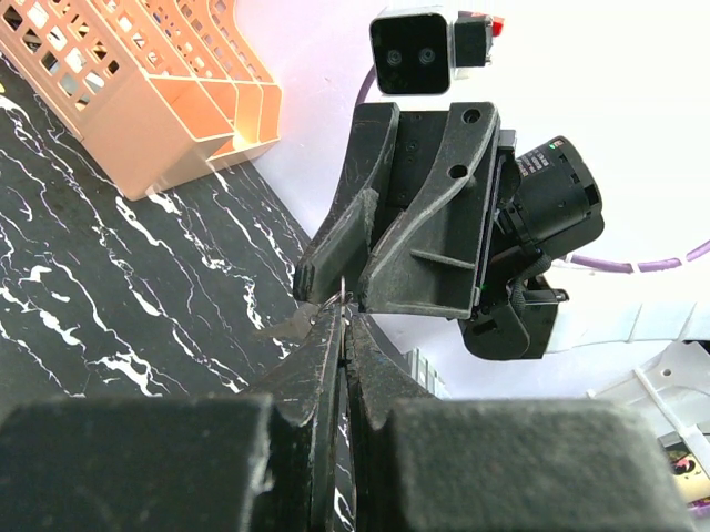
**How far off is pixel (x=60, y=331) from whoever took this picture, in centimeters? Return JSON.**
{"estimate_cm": 26.9}

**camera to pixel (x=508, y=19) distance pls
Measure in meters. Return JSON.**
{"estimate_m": 0.559}

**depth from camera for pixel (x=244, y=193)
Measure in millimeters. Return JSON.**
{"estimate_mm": 570}

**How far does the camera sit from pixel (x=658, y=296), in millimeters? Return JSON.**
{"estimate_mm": 315}

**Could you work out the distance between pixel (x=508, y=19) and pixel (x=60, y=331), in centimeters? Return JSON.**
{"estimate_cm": 60.6}

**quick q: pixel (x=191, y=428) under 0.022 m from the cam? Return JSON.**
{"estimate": false}

